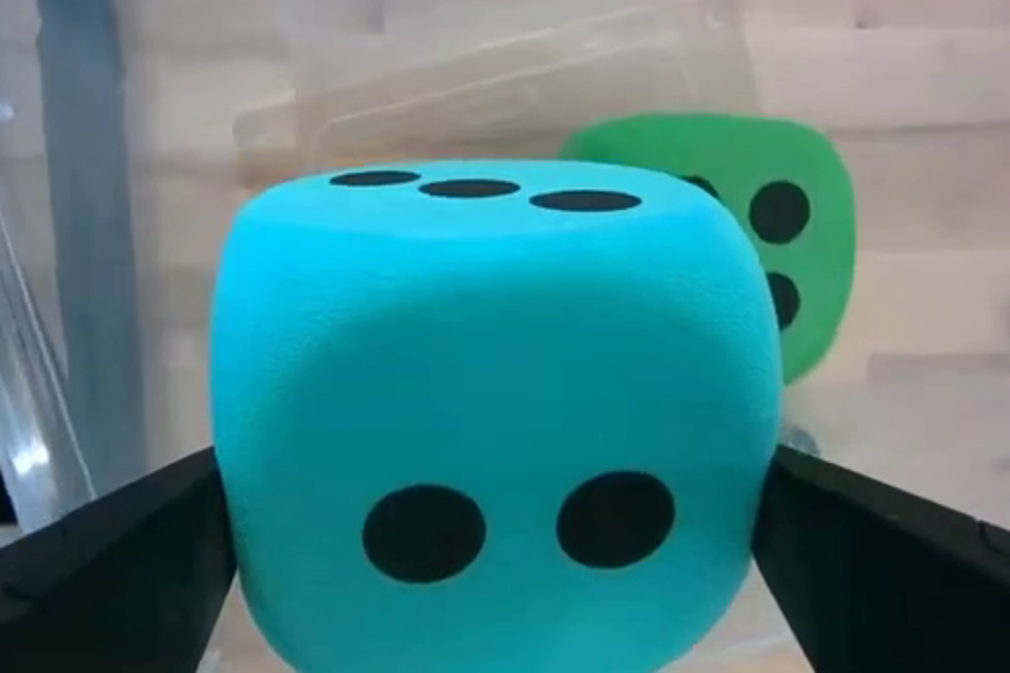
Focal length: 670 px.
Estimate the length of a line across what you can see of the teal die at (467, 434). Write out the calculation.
Real span ≈ 7.4 cm
Edges: (214, 434), (776, 434)
Span in the image = 776 − 214 = 562 px
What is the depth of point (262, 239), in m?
0.084
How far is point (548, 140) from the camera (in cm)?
26.1
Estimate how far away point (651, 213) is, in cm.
8.3
